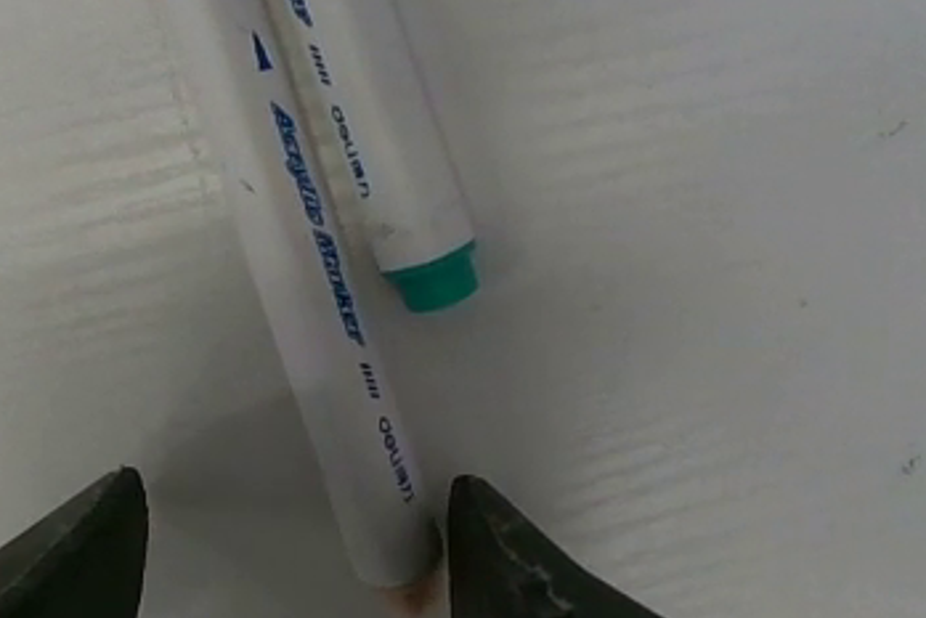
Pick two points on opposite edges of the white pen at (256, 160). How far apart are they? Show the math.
True size ~ 1.2 cm
Opposite edges: (222, 172), (308, 144)
Apparent size = sqrt((308 - 222)**2 + (172 - 144)**2) = 90 px
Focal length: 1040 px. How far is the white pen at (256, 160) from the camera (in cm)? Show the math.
Depth = focal length * true size / apparent size = 1040 * 1.2 / 90 = 13.9 cm
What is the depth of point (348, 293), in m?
0.141
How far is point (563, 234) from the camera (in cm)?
14.3
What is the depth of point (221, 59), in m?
0.133
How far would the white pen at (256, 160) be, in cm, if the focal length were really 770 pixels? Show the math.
Depth = focal length * true size / apparent size = 770 * 1.2 / 90 = 10.3 cm
